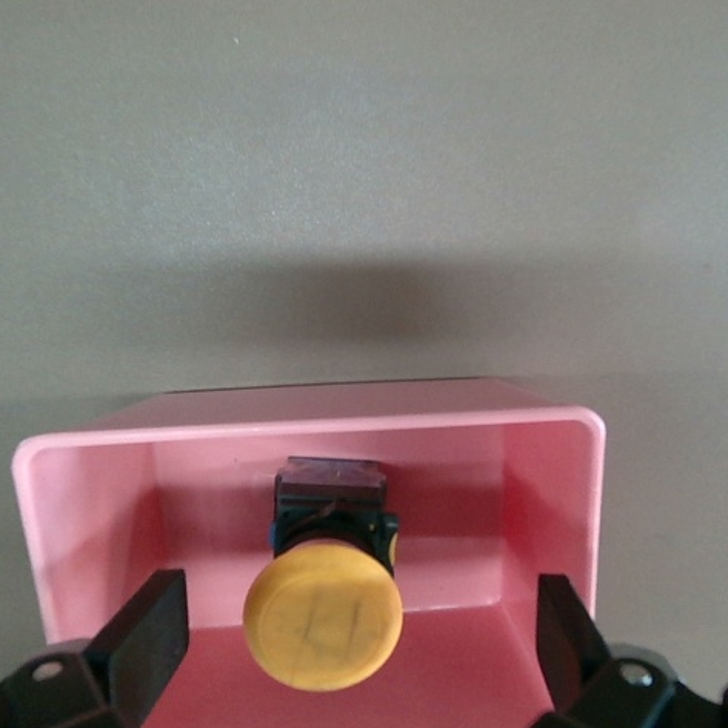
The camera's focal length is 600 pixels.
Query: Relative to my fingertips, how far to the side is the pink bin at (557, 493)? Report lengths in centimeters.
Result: Around 5.6 cm to the right.
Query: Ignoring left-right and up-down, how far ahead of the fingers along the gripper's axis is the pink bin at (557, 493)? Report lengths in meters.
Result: 0.017 m ahead.
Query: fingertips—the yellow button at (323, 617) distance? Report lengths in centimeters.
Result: Something like 2.4 cm.
